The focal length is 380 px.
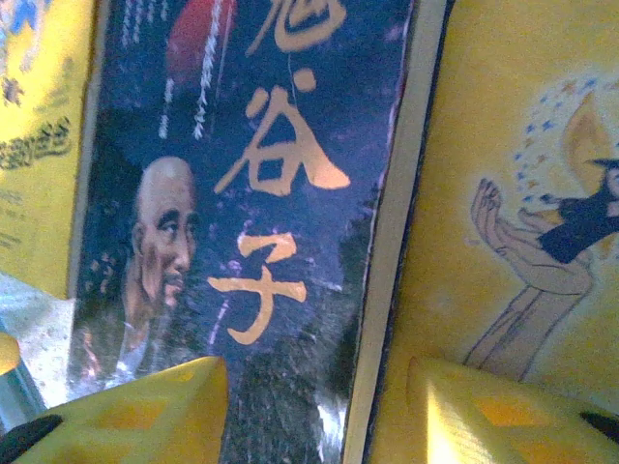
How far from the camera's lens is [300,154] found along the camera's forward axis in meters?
0.098

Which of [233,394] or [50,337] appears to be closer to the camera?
[233,394]

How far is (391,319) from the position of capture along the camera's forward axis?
0.093 meters

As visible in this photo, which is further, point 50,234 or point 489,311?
point 50,234

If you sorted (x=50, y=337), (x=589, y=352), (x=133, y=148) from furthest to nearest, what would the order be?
(x=50, y=337) → (x=133, y=148) → (x=589, y=352)

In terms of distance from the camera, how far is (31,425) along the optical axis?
0.200ft

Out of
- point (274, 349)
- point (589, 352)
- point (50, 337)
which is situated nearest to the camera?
point (589, 352)

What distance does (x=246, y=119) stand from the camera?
0.365ft

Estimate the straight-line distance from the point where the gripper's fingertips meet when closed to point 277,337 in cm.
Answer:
1.5

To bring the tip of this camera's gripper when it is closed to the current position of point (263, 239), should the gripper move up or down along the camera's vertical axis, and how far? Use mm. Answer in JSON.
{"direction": "up", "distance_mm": 34}

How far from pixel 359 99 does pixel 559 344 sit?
0.228 feet

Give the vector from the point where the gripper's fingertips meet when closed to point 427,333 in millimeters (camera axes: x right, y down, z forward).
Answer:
(28, -10, 2)

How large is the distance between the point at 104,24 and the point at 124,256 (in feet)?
0.336

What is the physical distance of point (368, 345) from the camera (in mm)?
88

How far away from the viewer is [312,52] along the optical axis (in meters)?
0.096

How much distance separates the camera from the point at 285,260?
9.9cm

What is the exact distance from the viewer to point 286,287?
0.099 meters

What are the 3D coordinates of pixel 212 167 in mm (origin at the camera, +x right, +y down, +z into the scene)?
(-31, -22, 120)

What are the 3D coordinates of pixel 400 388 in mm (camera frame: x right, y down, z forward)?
(23, 39, 98)

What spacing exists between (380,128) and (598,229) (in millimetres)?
50

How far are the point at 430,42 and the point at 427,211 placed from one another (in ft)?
0.129

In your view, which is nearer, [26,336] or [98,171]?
[98,171]

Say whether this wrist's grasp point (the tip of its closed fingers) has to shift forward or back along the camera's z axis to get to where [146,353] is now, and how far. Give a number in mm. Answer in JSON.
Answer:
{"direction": "forward", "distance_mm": 42}

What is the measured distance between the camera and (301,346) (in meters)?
0.095

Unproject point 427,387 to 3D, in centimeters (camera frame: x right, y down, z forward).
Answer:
(2.4, 3.1, 7.8)

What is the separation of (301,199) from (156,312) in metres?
0.073

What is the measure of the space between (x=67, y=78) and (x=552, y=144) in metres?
0.196
